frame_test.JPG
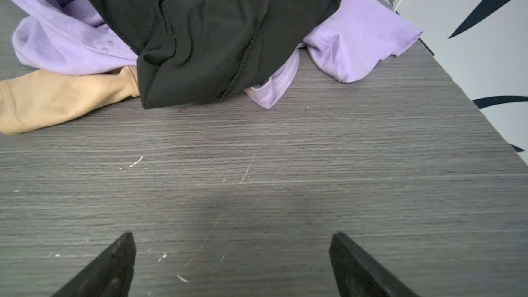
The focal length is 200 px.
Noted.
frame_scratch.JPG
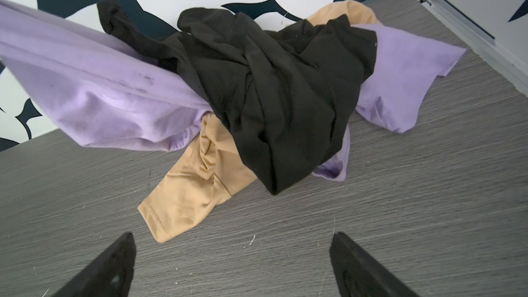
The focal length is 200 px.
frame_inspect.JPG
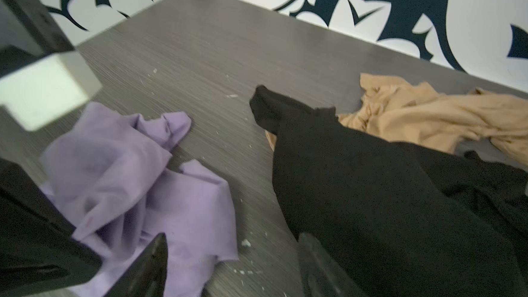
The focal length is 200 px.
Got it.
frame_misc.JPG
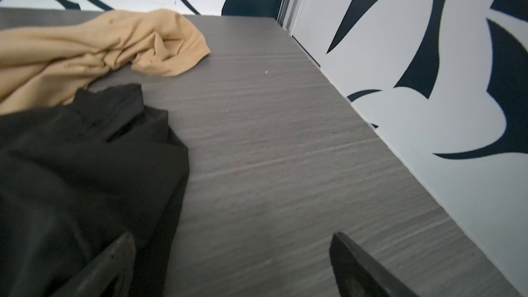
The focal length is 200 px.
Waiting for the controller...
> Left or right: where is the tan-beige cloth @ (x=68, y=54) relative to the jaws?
Left
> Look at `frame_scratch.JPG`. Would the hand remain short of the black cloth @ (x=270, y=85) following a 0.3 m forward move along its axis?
No
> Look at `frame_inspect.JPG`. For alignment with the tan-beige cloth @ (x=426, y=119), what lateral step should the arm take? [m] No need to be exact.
Right by 0.28 m
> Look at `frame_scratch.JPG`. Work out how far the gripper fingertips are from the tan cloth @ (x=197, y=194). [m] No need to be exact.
0.20 m
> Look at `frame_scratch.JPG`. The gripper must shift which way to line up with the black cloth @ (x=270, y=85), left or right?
Right
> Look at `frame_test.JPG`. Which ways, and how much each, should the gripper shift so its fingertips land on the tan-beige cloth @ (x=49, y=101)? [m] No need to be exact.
Left by 0.17 m, up by 0.02 m and forward by 0.12 m
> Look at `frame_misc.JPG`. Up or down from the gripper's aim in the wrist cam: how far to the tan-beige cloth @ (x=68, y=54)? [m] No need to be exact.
Up by 0.06 m
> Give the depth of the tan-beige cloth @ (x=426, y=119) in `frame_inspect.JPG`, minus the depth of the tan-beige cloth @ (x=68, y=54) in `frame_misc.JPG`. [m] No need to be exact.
0.09 m
